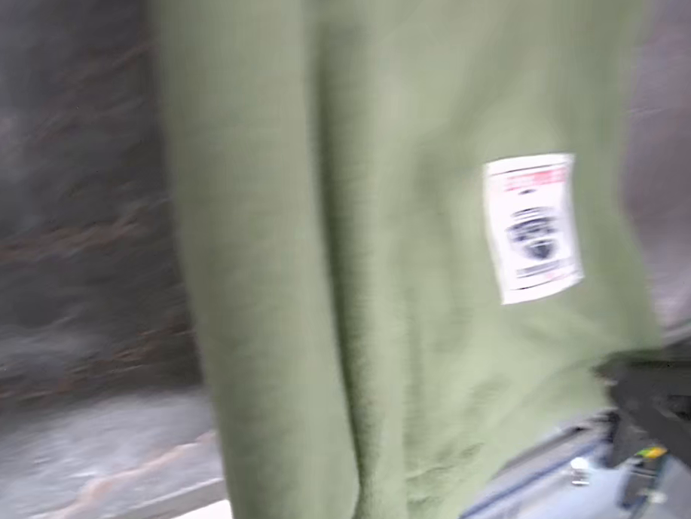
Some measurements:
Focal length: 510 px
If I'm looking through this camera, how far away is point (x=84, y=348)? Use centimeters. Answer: Close to 11 centimeters.
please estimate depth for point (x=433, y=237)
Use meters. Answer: Point (x=433, y=237) sits about 0.14 meters away.
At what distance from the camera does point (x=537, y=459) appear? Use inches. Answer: Its depth is about 11 inches.
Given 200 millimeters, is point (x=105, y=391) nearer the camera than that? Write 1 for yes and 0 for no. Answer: 1
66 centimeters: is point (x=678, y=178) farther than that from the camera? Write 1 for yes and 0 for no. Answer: 0
